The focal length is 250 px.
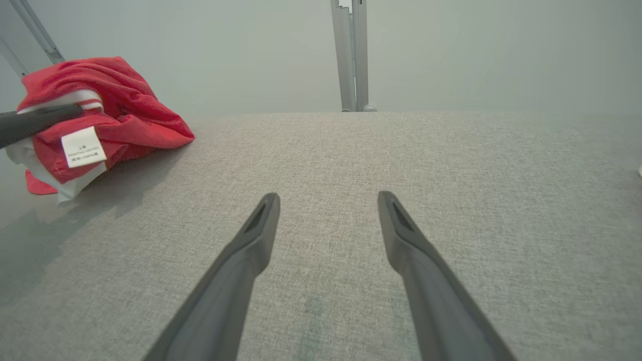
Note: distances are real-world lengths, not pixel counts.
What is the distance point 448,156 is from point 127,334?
0.27m

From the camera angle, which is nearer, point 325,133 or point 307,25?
point 325,133

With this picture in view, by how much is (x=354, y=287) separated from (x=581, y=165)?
219mm

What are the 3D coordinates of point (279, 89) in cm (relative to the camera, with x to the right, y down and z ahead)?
(-10.8, -23.3, 63.9)

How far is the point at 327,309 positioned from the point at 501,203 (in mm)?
144

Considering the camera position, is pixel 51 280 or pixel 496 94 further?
pixel 496 94

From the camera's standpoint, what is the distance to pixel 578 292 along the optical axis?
0.13 m

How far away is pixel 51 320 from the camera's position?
0.15 meters

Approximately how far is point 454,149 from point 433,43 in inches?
14.46

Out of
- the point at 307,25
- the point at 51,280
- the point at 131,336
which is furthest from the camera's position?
the point at 307,25

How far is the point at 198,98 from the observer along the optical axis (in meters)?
0.73

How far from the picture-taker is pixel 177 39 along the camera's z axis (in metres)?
0.63

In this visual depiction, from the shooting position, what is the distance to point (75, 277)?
178mm

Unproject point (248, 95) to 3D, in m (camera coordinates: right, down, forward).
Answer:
(-0.198, -0.231, 0.674)

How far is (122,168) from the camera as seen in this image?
0.29 meters

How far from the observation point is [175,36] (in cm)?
62.4

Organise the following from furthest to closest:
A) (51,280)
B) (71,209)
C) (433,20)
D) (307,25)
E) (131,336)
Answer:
(307,25)
(433,20)
(71,209)
(51,280)
(131,336)

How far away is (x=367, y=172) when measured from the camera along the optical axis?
220 millimetres

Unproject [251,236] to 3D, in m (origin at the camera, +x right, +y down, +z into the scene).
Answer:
(-0.024, 0.020, 0.085)

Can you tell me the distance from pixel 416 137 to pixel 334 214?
0.14 meters

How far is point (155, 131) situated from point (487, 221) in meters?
0.31

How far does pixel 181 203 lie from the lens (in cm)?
22.3

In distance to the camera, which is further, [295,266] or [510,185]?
[510,185]
